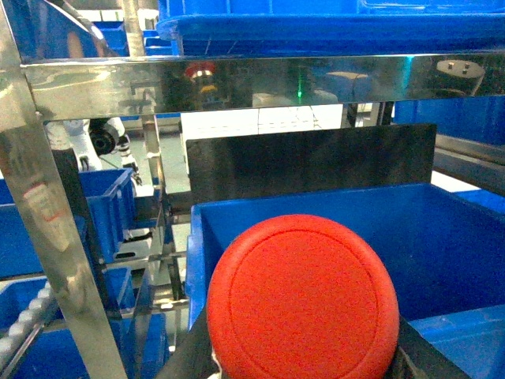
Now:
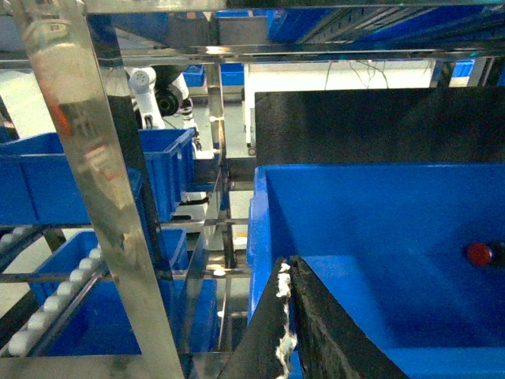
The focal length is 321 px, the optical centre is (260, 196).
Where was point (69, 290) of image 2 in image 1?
[9, 346]
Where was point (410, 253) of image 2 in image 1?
hidden
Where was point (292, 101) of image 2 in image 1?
[219, 146]
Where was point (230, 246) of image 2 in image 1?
[177, 279]
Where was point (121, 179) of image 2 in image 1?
[73, 237]
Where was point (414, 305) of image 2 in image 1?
hidden
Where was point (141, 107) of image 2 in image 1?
[76, 149]
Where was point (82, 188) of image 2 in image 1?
[37, 247]
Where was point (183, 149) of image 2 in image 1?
[123, 190]
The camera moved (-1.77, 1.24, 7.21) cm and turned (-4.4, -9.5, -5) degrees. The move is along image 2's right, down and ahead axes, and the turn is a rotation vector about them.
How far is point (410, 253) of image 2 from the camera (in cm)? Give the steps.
Match in image 1: hidden, so can't triangulate
Depth ≈ 54.8 cm
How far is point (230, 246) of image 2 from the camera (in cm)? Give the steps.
Match in image 1: (177, 279)
Lens distortion: small
With the camera's turn undone = (177, 279) rotated by (4.4, 9.5, 5) degrees = (227, 246)
Parallax in x = 227 - 230 = -3 px, too small to triangulate
Depth ≈ 118.2 cm
